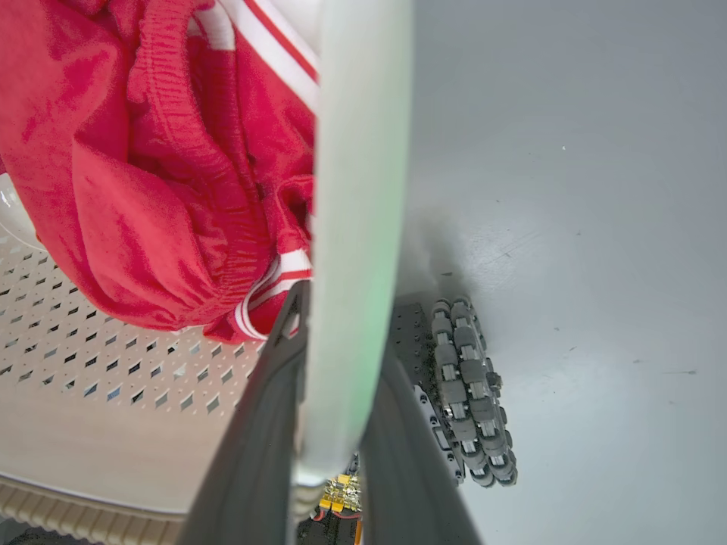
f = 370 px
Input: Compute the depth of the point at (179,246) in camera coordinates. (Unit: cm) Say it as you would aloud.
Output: fifteen centimetres
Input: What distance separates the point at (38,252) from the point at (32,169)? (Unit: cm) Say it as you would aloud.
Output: eight centimetres
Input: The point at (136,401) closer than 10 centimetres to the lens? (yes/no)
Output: no
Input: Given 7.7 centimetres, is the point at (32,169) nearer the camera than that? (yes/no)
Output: no
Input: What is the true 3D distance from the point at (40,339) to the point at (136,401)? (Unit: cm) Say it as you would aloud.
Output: seven centimetres
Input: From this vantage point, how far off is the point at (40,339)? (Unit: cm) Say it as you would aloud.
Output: eighteen centimetres
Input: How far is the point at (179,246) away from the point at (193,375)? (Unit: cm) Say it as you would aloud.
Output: seven centimetres
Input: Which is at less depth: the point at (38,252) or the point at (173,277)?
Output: the point at (173,277)
